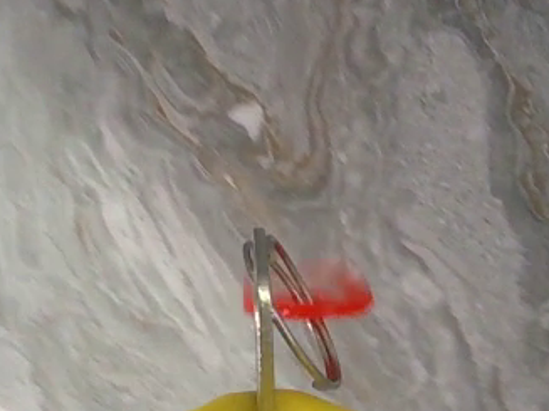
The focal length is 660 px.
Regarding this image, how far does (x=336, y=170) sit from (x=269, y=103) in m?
0.05

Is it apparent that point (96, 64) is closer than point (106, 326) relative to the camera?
No

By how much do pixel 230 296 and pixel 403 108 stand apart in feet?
0.47

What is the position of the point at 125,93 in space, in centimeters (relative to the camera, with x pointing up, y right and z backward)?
(6.5, -8.7, -37.6)

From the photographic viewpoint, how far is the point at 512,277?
1.156 ft

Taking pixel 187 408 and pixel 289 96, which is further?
pixel 289 96

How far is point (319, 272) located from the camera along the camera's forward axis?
1.165 ft

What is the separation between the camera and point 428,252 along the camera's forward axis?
14.01 inches

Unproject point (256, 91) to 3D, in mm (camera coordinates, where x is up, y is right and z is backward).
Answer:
(66, -11, -375)

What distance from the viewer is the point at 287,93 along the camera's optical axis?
37.4 centimetres

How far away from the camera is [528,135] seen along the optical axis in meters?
0.37

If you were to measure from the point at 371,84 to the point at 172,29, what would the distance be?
0.12 m

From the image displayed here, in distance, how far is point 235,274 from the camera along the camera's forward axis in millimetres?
356

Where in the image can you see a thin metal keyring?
(287, 309)

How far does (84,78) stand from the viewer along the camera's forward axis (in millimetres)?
378

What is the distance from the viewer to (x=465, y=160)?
0.36 metres

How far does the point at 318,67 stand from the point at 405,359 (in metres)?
0.17
